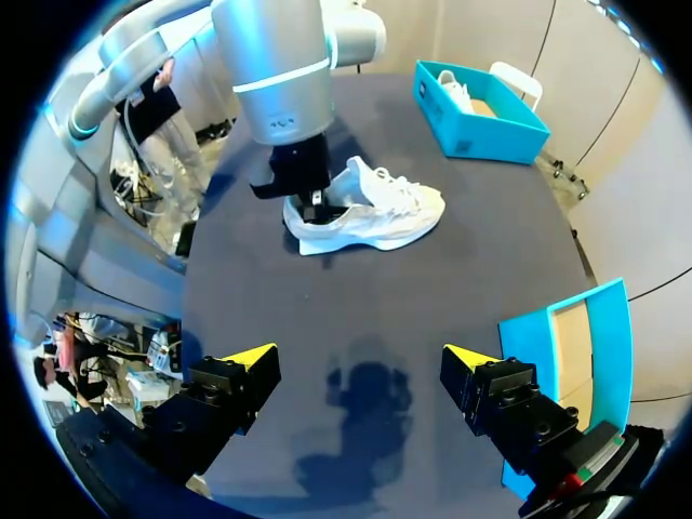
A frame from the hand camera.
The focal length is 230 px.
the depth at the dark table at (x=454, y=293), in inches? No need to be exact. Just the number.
15

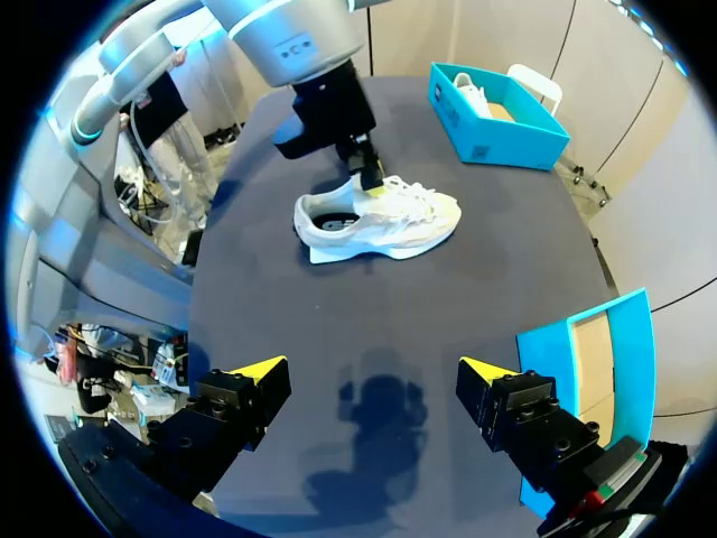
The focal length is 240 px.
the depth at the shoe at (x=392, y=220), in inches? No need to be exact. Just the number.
13

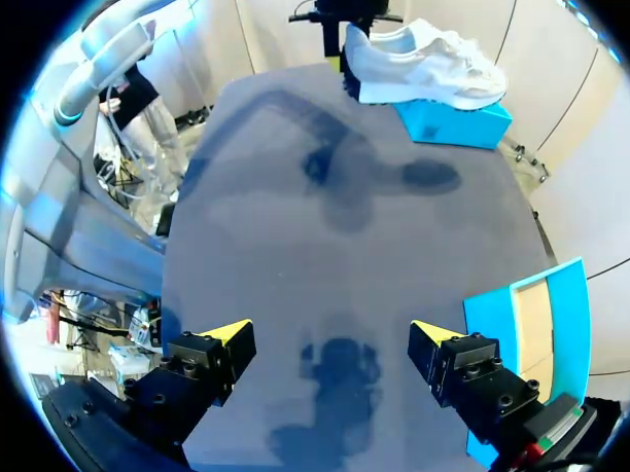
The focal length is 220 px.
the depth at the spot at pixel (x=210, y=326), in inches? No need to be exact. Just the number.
14

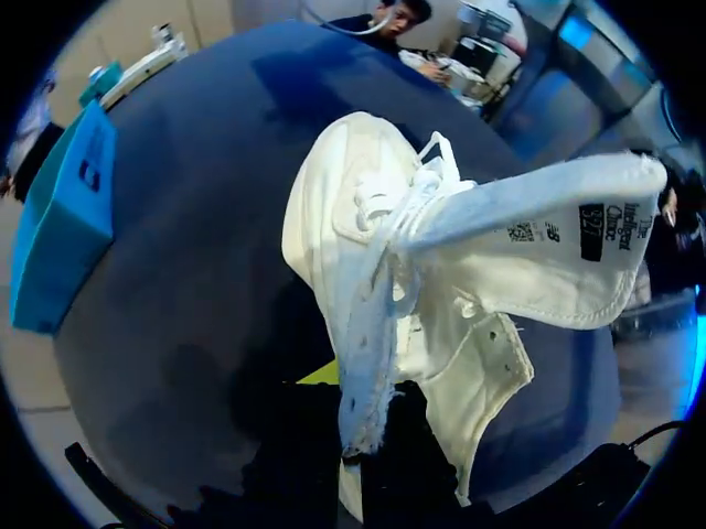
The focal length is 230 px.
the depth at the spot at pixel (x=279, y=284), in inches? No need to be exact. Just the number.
9

